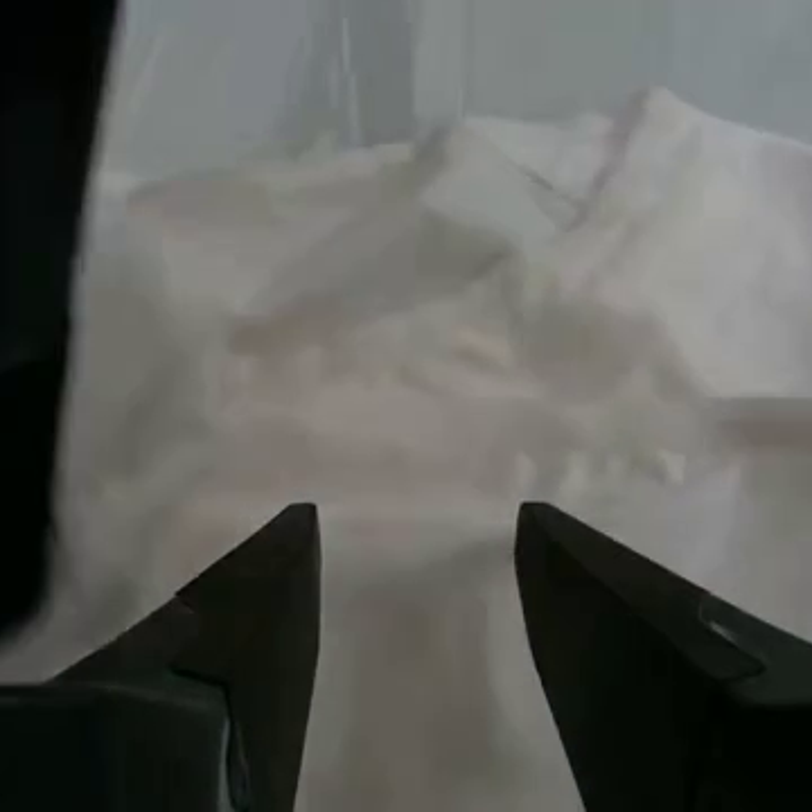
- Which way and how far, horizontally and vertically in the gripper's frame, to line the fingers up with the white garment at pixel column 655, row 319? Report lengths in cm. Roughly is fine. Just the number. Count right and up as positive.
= [+5, +3]
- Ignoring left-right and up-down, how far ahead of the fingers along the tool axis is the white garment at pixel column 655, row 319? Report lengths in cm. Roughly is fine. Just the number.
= 3
